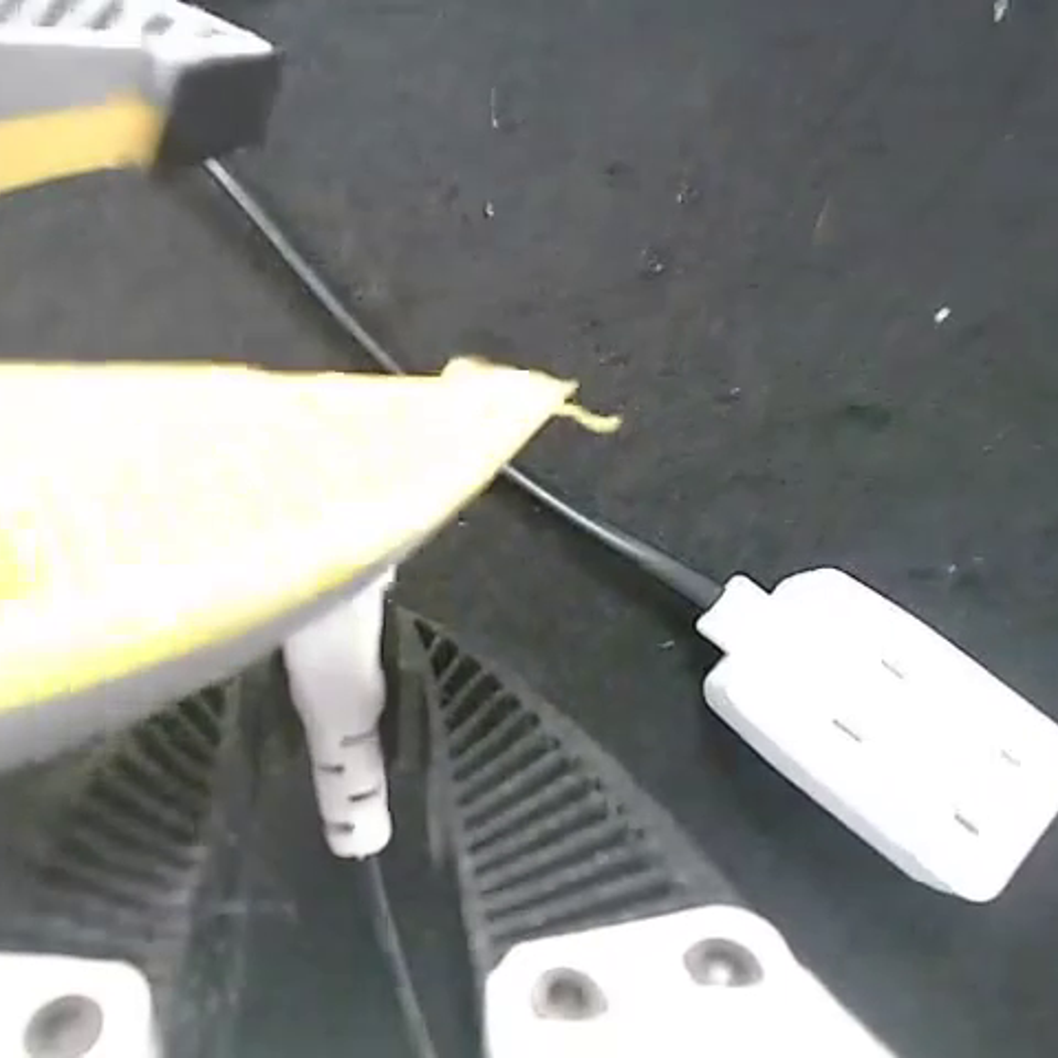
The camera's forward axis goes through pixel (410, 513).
Q: Tell me the coordinates of the plug in the camera's frame of reference, where the axes are x forward, y left, z up, in cm.
A: (11.7, 0.8, -2.8)
Q: What is the 3D position of the socket relative to the camera, given as x, y, z in cm with axes x forward, y left, z up?
A: (14.9, -7.2, -3.2)
